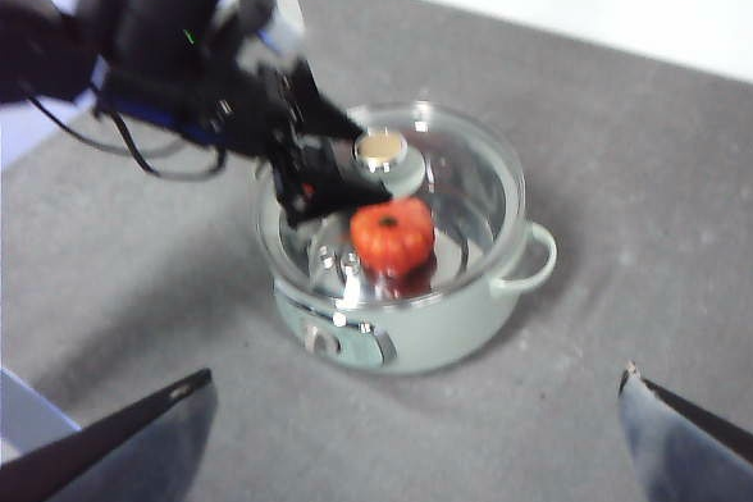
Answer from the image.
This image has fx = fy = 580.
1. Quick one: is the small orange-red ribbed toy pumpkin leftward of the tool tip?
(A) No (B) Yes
(B)
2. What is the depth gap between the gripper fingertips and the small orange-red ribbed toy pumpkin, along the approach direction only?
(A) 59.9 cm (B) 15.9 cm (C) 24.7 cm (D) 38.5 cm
(D)
